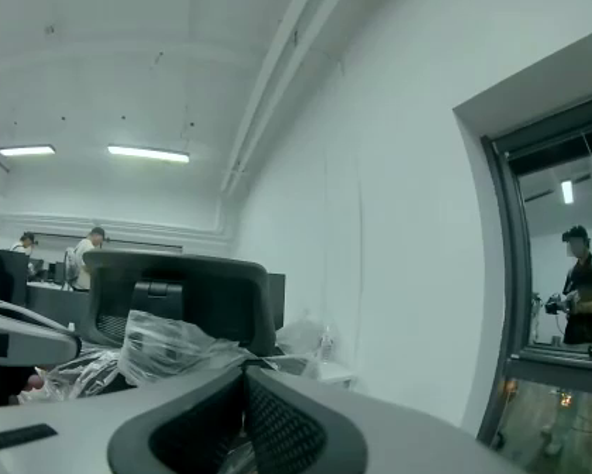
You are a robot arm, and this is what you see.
Going straight from the point at (147,88) to the chair at (183,292) covers 3.1 m.
Of the point at (382,274) and the chair at (183,292), the one farther from the camera is the point at (382,274).
Measured from the camera, the closer of the point at (140,223) and the point at (89,100) is the point at (89,100).
